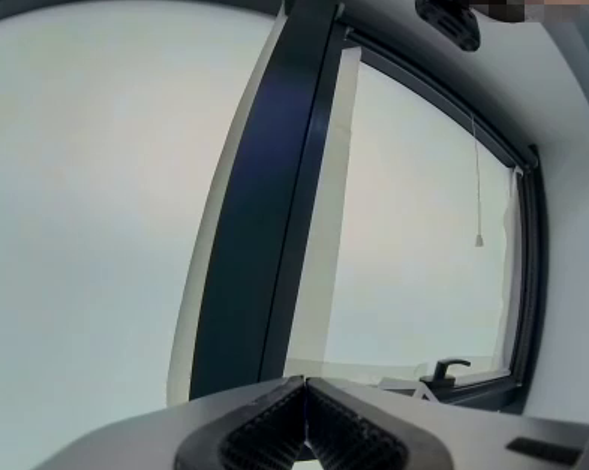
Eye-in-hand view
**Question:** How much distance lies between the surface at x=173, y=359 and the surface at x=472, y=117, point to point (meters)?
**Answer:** Somewhere around 0.848 meters.

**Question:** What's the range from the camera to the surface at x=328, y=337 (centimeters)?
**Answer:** Estimated at 36.9 centimeters.

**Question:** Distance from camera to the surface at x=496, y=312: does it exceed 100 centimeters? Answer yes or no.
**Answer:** No.

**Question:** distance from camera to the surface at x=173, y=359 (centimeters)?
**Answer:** That's 27.2 centimeters.

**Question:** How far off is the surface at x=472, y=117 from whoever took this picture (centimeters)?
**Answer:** The depth is 48.4 centimeters.

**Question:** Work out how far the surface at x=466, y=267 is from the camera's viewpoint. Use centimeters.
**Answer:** It's roughly 49.6 centimeters from the lens.

